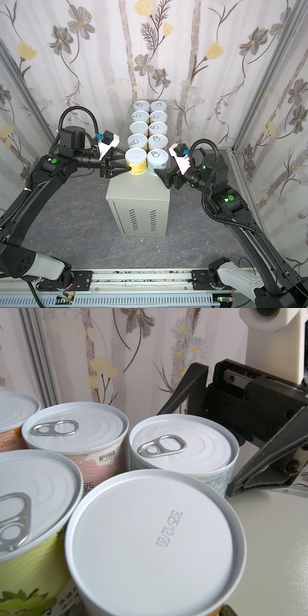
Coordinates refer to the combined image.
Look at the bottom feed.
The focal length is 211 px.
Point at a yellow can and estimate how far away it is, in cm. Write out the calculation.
Position in the image: (152, 539)
Endpoints: (69, 521), (220, 609)
Size in pixels = √((220 − 69)² + (609 − 521)²) = 175 px
Real size ≈ 6.4 cm
Depth = focal length × real size ÷ size in pixels = 211 × 6.4 ÷ 175 = 7.7 cm
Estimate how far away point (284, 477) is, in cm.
17.8
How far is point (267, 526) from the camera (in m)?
0.17
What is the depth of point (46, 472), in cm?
11.4
